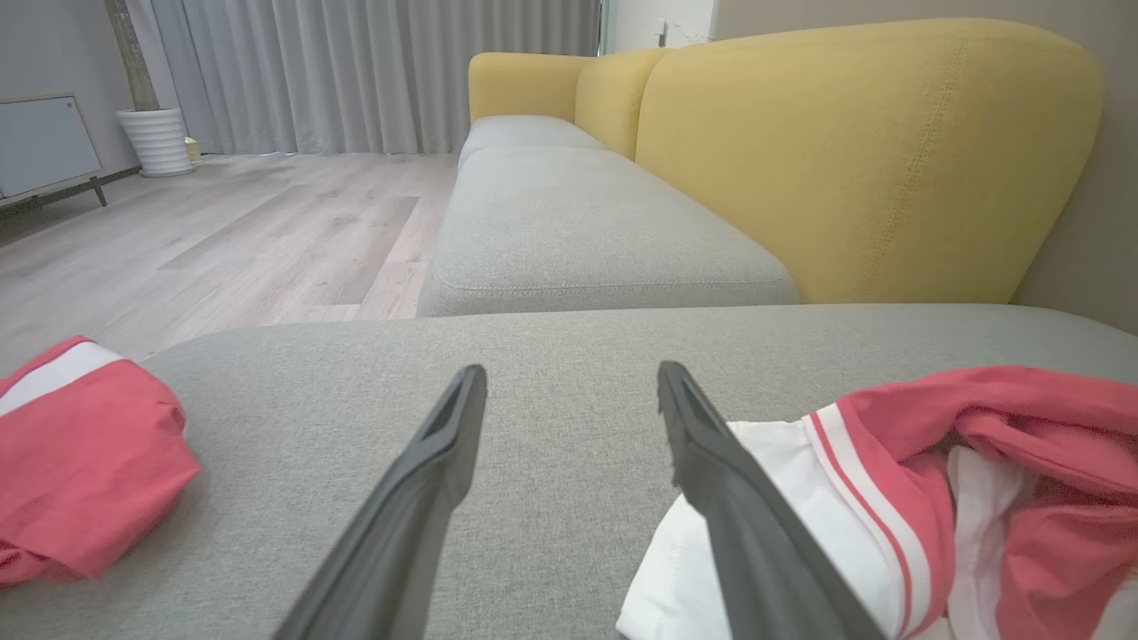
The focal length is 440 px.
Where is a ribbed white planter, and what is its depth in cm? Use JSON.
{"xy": [159, 137], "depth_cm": 246.3}
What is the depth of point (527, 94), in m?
2.529
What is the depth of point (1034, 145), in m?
0.507
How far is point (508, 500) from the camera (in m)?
0.228
